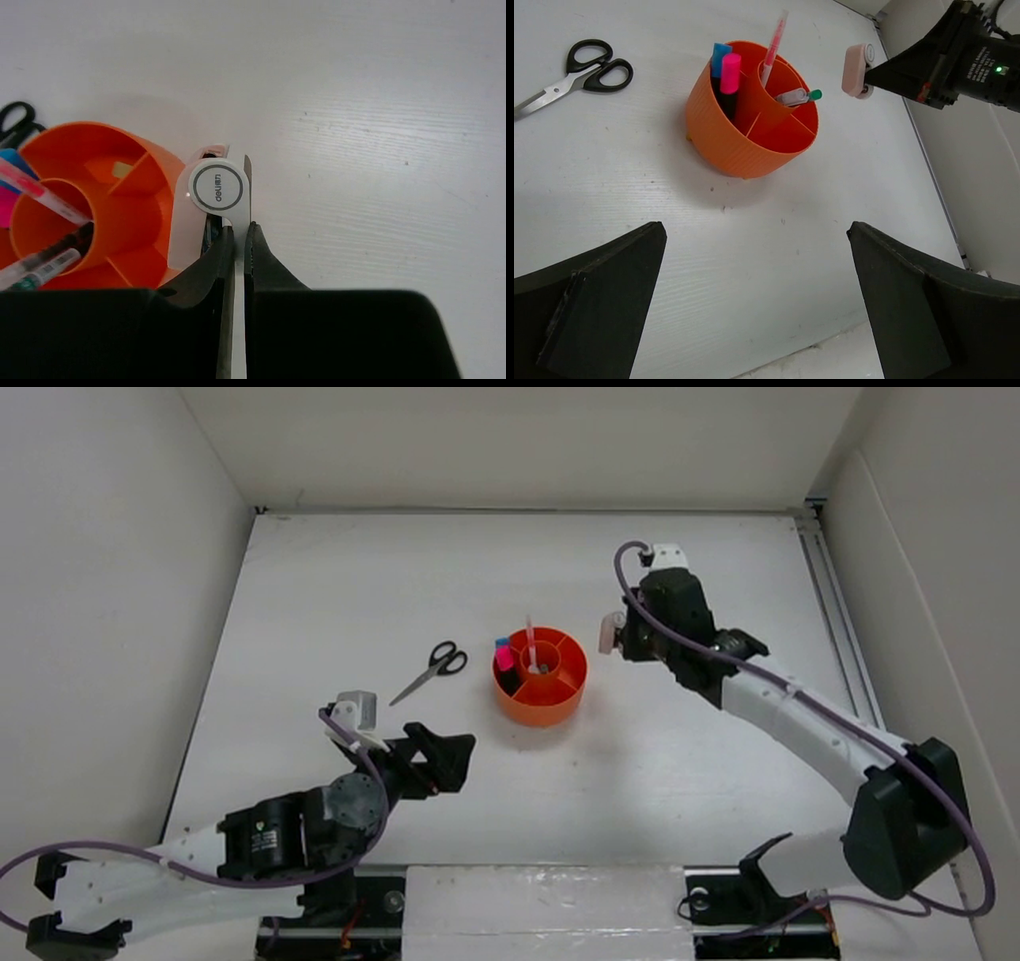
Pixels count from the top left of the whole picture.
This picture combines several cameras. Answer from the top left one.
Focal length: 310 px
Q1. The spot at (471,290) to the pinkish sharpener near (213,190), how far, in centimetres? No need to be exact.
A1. Roughly 26 centimetres in a straight line.

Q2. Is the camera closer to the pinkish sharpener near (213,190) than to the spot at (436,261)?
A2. yes

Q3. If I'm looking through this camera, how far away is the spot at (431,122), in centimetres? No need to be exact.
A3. Looks like 28 centimetres.

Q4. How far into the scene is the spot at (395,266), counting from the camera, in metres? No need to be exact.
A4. I'd estimate 0.28 metres.

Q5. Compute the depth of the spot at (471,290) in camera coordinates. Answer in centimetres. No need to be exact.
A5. The camera is 27 centimetres from the spot at (471,290).

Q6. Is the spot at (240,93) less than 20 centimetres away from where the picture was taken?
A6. no

